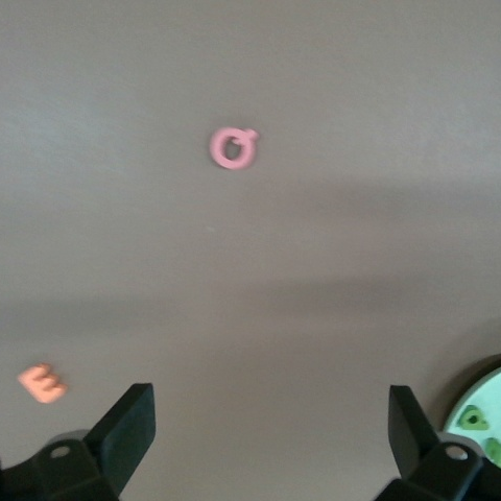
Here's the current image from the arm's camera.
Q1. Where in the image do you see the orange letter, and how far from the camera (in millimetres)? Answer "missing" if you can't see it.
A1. (43, 383), 345mm

